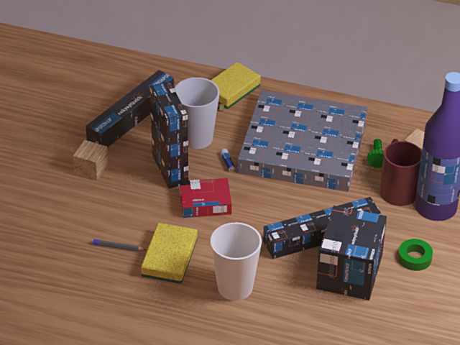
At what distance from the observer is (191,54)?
4.34 meters

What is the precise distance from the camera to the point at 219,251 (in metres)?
2.55

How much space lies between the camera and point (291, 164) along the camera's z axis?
2.75 meters

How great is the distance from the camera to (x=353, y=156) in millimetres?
2772

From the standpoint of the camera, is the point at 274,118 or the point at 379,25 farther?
the point at 379,25

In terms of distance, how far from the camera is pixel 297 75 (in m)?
4.28

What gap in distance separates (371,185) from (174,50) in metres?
1.68

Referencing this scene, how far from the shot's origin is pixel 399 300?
2568 mm

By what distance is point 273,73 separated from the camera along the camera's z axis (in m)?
4.29

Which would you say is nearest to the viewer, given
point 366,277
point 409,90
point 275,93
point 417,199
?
point 366,277

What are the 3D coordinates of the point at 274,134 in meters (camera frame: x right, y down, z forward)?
(0.083, -0.071, 2.814)

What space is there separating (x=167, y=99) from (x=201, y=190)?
17.6 cm

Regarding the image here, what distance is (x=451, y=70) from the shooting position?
14.111 feet

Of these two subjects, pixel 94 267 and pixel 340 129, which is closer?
pixel 94 267

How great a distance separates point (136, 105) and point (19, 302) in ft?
1.61

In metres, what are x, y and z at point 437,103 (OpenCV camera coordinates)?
(0.573, -0.190, 4.197)

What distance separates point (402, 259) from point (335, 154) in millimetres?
262
